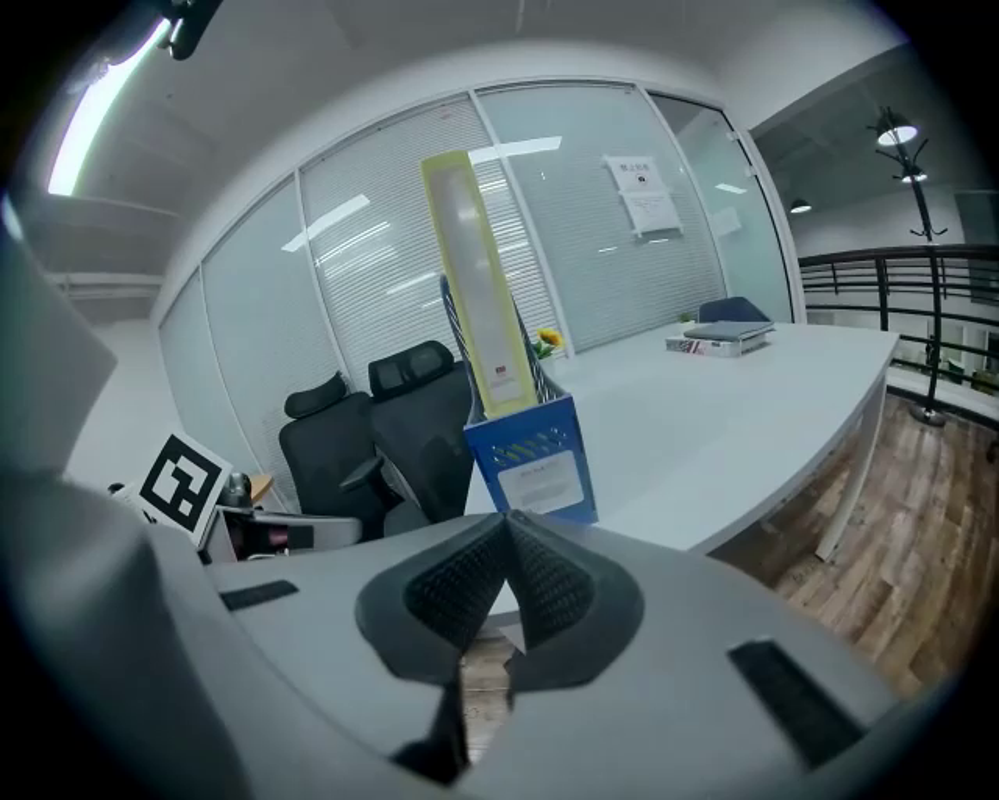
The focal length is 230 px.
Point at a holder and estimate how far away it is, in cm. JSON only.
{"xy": [531, 461], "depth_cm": 17.3}
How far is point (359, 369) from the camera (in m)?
1.034
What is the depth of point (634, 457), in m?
0.265
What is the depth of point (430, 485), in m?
0.721
